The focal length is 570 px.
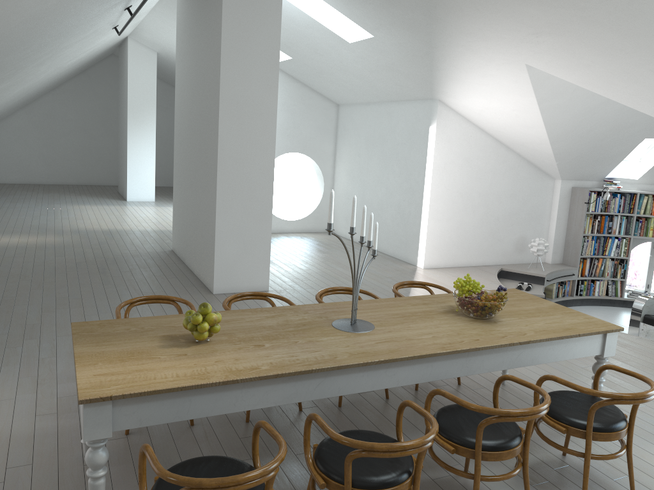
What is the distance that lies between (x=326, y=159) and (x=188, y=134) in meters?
4.10

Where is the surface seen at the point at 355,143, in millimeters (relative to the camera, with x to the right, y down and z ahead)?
(545, -1628, 10857)

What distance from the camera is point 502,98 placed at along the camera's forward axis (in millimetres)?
7389

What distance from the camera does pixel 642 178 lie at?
32.1 feet

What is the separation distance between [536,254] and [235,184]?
5296 millimetres

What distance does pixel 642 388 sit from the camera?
4.79m

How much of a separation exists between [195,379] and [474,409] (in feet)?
4.33

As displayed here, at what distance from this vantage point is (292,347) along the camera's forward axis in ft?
10.1

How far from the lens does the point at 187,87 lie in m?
7.96

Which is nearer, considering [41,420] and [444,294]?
[41,420]

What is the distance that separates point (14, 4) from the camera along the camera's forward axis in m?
3.96

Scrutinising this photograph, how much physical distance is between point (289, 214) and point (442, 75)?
23.7 ft

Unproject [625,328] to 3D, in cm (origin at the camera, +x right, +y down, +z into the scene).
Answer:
(462, 156, 876)

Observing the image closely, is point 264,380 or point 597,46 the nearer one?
point 264,380

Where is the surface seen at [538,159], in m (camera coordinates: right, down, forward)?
(3.42, -1.12, 9.16)

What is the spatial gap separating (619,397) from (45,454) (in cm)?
321

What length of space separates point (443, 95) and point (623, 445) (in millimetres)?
5952

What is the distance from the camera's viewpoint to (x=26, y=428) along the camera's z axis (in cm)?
358

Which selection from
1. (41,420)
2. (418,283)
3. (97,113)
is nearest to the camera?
(41,420)

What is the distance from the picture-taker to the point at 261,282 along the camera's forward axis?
7.04m

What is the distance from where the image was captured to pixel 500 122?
830cm

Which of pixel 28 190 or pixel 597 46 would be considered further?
pixel 28 190

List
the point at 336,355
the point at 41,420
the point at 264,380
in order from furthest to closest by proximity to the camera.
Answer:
the point at 41,420 > the point at 336,355 > the point at 264,380
